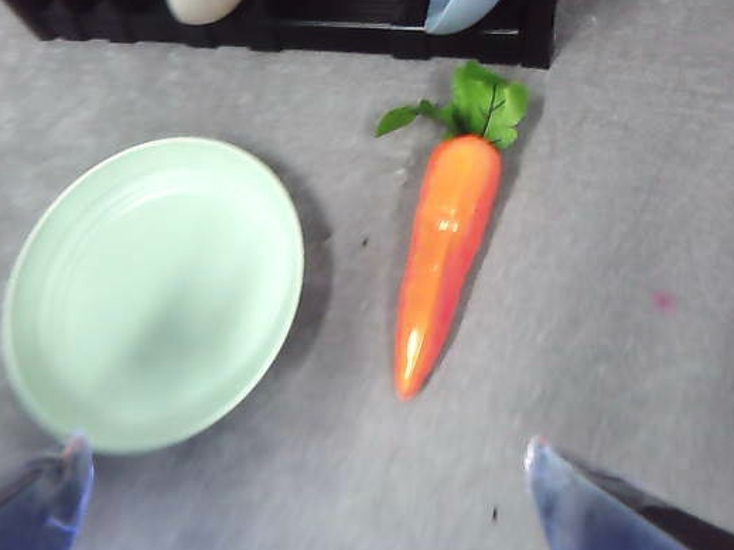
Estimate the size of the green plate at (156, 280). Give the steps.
Actual span: about 19.2 cm
Edge pixels: (83, 433), (228, 144)
Span in pixels = sqrt((228 - 83)^2 + (433 - 144)^2) = 323 px
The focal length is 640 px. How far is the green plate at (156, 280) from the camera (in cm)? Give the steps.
Depth = focal length * actual span / span in pixels = 640 * 19.2 / 323 = 38.0 cm
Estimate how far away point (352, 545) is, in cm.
32.1
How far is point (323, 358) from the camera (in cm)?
35.7
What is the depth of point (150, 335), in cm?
39.2
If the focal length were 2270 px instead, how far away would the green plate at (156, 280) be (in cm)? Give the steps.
Depth = focal length * actual span / span in pixels = 2270 * 19.2 / 323 = 134.9 cm
